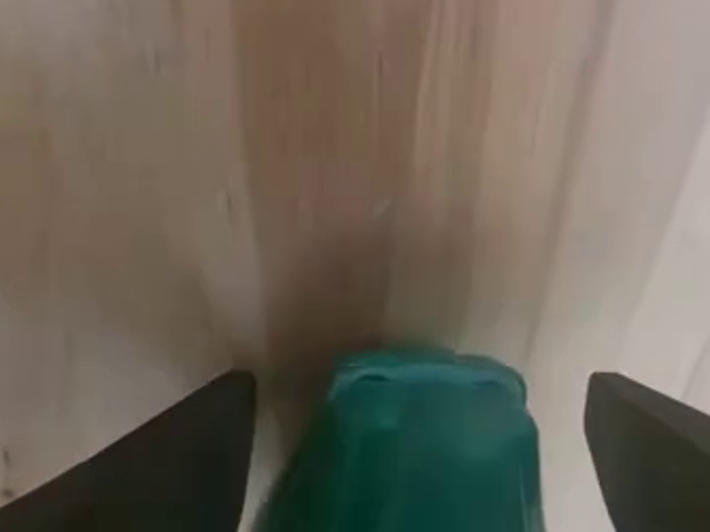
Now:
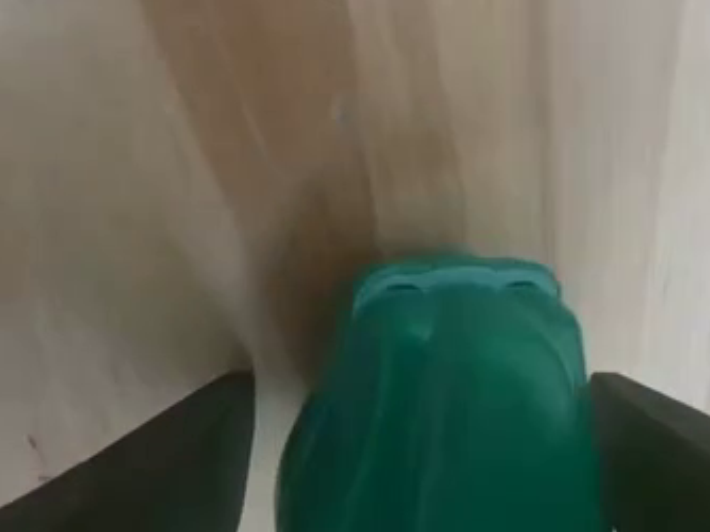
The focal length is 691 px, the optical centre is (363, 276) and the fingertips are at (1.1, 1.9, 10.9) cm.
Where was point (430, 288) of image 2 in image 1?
[401, 381]
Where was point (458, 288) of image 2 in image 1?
[426, 383]
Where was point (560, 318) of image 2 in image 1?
[519, 416]
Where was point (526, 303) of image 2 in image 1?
[489, 400]
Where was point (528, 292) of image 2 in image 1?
[492, 391]
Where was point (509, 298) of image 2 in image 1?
[473, 396]
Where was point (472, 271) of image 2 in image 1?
[443, 368]
